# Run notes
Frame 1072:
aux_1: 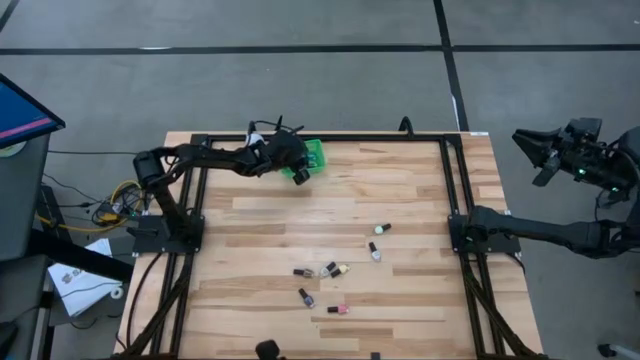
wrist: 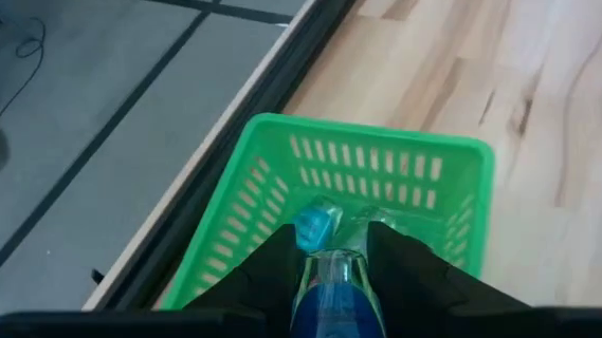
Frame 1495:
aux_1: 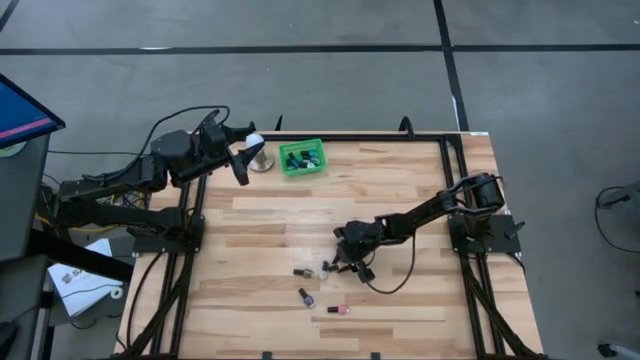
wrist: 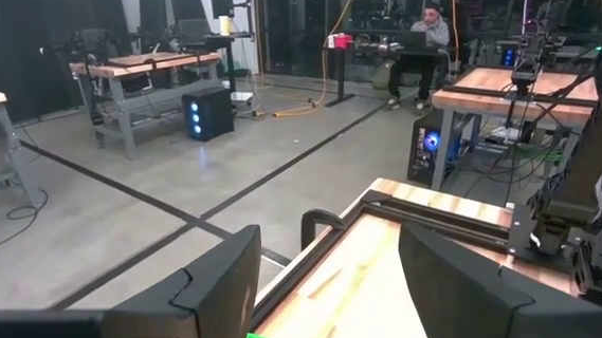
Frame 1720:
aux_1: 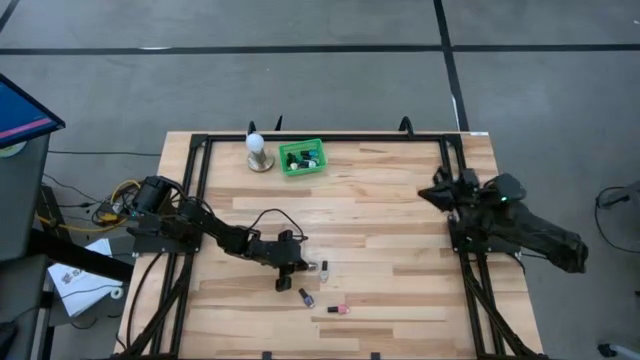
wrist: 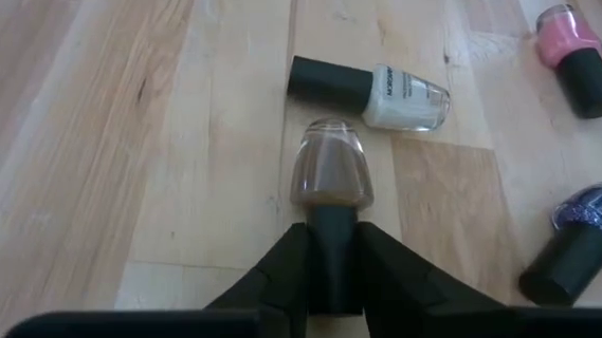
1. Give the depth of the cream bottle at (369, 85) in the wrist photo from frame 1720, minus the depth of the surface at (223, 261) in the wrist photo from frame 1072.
-49 millimetres
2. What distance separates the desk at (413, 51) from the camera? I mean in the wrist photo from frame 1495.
Approximately 4594 millimetres
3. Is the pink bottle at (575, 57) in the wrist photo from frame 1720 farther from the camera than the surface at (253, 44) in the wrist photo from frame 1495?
No
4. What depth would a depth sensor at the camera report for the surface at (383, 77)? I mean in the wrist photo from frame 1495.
Approximately 5313 millimetres
